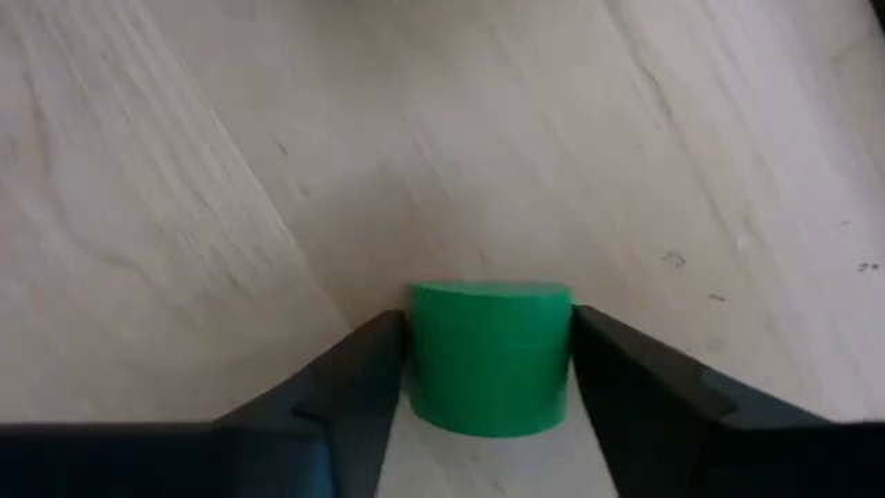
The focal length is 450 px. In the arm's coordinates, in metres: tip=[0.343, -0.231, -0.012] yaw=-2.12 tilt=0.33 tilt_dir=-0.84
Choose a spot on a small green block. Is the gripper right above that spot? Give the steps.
Small green block: pixel (487, 352)
Going straight down, the gripper lands at: (487, 328)
Error right in the image: about -0.005 m
Error up in the image: about 0.000 m
Image right, in the arm's axes = (cos(yaw), sin(yaw)) = (cos(-2.12), sin(-2.12)) = (-0.522, -0.853)
Image up, in the arm's axes = (-sin(yaw), cos(yaw)) = (0.853, -0.522)
Move = error right * image right + error up * image up = -0.005 * (-0.522, -0.853) + 0.000 * (0.853, -0.522) = (0.003, 0.004) m
Goal = tip + move = (0.343, -0.231) + (0.003, 0.004) = (0.346, -0.227) m
Length of the move = sqrt(0.003^2 + 0.004^2) = 0.005 m
Lined up (within 0.02 m)? 0.005 < 0.02, so yes
